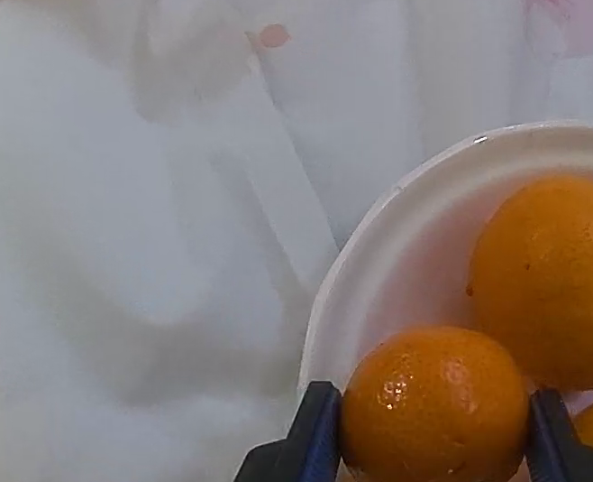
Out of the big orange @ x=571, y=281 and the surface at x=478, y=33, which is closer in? big orange @ x=571, y=281
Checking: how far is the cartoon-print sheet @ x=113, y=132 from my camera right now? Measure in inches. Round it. 8
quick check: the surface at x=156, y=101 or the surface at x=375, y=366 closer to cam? surface at x=375, y=366
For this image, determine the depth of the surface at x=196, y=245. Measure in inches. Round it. 7
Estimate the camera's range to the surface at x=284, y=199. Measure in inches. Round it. 7
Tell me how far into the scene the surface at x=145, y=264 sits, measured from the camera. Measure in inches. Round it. 7
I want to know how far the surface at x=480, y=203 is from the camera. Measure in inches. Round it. 7
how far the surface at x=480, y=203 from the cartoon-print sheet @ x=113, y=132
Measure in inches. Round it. 5
